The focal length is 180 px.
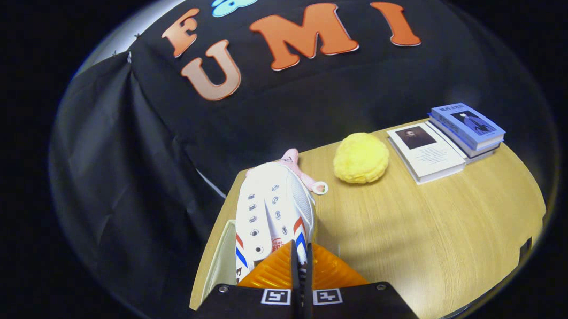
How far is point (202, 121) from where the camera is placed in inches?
32.48

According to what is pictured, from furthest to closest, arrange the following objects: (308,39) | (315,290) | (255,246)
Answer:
(308,39) → (255,246) → (315,290)

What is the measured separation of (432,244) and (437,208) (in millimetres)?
105

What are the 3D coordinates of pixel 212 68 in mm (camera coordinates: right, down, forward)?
(-340, -484, 657)

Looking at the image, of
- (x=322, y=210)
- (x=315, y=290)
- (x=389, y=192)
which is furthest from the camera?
(x=322, y=210)

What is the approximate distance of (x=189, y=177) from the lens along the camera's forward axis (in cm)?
91.2

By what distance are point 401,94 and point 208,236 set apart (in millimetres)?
1341

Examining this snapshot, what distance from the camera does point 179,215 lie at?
804 mm

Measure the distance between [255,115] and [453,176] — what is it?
2.606 ft

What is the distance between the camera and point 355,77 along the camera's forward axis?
1.947 feet

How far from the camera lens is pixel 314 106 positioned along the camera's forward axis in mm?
704

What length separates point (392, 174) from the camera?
16.65 inches

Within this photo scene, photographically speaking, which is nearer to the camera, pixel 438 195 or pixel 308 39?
pixel 438 195

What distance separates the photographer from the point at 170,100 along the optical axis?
0.76 m

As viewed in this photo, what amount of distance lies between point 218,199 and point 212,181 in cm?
13.5

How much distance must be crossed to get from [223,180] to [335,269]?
105.1cm

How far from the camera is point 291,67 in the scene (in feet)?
2.03

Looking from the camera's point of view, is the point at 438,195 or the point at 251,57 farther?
the point at 251,57

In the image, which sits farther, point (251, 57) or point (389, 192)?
point (251, 57)

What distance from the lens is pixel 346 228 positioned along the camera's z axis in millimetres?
356

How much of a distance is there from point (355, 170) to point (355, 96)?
0.43 meters

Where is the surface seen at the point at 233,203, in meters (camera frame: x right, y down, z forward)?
(-0.205, 0.198, 0.668)

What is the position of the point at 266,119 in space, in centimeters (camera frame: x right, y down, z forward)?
(-8.1, -20.7, 77.9)
